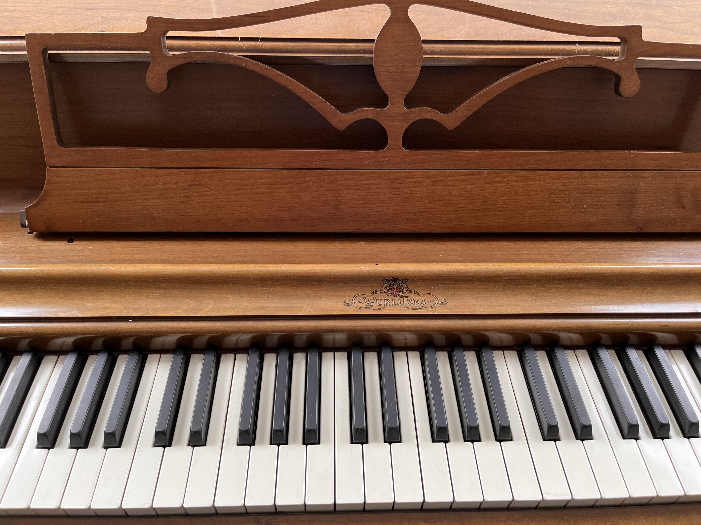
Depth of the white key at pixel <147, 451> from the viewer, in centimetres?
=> Depth: 53.1 centimeters.
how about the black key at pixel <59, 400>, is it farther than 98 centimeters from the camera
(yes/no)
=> no
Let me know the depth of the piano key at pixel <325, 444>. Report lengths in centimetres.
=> 54.0 centimeters from the camera.
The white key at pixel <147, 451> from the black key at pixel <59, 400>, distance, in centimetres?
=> My estimate is 9.2 centimeters.
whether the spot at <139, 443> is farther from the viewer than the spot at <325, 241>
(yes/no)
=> no
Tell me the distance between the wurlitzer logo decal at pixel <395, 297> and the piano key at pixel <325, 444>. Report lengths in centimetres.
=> Approximately 14.5 centimeters.
